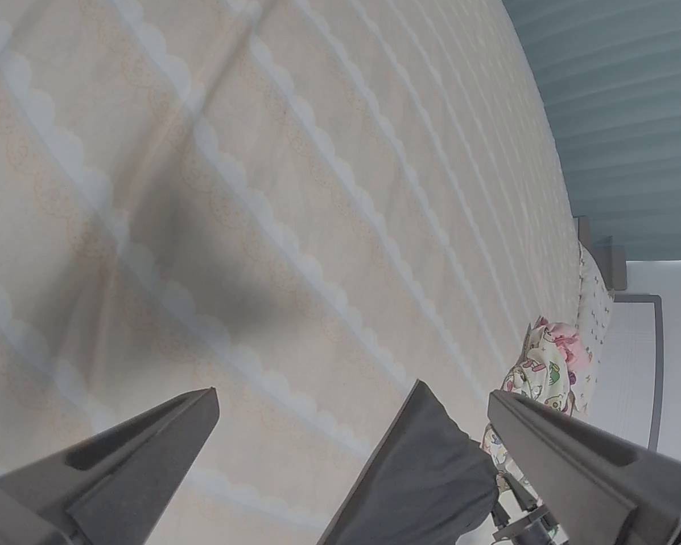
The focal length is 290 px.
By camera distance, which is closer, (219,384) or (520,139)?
(219,384)

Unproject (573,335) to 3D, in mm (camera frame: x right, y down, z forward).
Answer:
(526, 151, 556)

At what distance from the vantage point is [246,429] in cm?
17.8

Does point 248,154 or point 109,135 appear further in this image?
point 248,154

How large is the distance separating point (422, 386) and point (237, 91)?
309 mm

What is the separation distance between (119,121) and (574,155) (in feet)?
5.88

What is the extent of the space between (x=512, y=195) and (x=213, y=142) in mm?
543

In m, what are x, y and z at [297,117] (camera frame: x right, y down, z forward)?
(-0.032, -0.114, 0.199)

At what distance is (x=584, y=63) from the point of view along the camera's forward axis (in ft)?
2.82

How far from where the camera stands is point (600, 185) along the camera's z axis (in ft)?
4.03

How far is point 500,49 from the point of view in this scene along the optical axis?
0.56 metres

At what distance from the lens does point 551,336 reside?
541 millimetres

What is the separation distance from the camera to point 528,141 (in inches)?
25.01

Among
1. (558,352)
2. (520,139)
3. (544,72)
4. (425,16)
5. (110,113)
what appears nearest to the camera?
(110,113)

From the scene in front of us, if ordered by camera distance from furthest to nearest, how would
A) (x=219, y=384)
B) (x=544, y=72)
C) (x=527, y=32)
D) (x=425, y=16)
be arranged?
(x=544, y=72), (x=527, y=32), (x=425, y=16), (x=219, y=384)

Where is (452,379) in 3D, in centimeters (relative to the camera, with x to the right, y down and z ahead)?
(14.1, 13.7, 35.0)

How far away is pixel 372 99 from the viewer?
249 millimetres

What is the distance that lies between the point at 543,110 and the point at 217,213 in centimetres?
120.9

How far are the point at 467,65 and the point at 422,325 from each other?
1.418 feet

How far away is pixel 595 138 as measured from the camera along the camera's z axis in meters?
1.07

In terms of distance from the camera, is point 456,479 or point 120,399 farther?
point 456,479

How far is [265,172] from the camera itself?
0.608 ft

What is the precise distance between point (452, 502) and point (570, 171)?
5.501 ft
